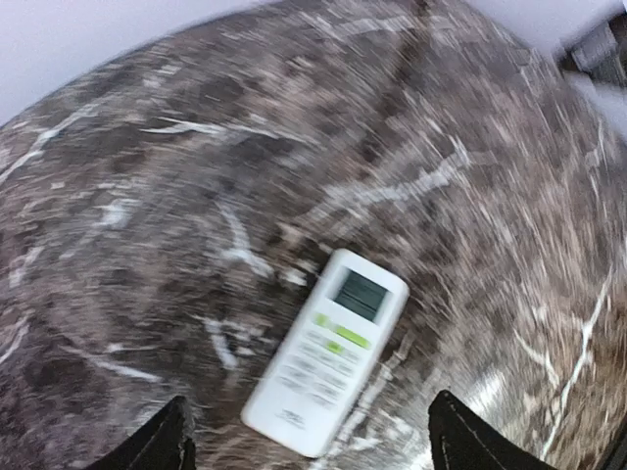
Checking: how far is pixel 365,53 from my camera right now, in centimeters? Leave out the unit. 37.2
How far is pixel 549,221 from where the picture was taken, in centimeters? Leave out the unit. 28.6
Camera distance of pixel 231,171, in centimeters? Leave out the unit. 28.0
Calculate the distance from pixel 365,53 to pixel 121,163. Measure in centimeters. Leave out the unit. 30.9
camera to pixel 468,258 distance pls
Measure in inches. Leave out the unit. 10.3
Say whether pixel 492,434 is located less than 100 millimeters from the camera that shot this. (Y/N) Y
